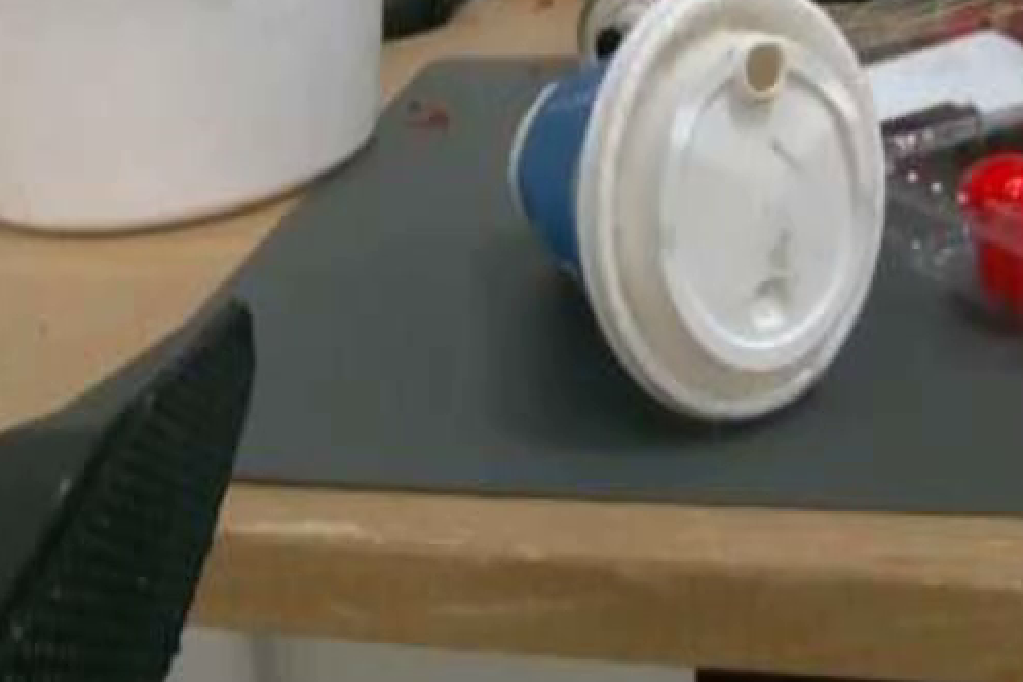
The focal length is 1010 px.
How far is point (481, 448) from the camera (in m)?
0.268
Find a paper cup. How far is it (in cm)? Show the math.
Location: (699, 187)
Edge pixels: (583, 288), (875, 106)
Size in pixels = √((875 - 583)² + (288 - 106)²) = 344 px
Real size ≈ 8.8 cm
Depth = focal length · real size / size in pixels = 1010 · 8.8 / 344 = 25.8 cm
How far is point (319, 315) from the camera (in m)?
0.339
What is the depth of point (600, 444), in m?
0.266
